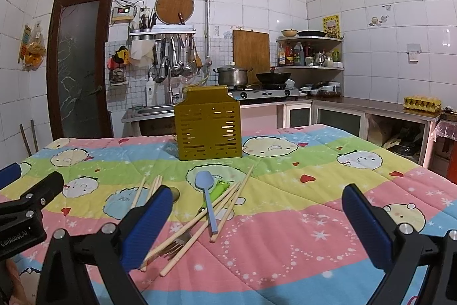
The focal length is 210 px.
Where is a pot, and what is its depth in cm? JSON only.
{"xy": [232, 75], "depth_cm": 155.2}
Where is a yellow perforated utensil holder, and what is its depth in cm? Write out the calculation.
Location: (208, 117)
Endpoints: (175, 124), (240, 120)
Size in pixels = sqrt((240 - 175)^2 + (124 - 120)^2) = 65 px
Physical size: about 14.9 cm
Distance from the camera = focal length * physical size / size in pixels = 210 * 14.9 / 65 = 48.1 cm
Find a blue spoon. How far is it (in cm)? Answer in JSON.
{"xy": [204, 180], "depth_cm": 34.2}
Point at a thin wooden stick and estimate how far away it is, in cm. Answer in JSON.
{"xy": [241, 186], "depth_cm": 33.1}
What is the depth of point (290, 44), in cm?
215.1
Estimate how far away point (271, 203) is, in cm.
28.2
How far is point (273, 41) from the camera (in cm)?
214.5
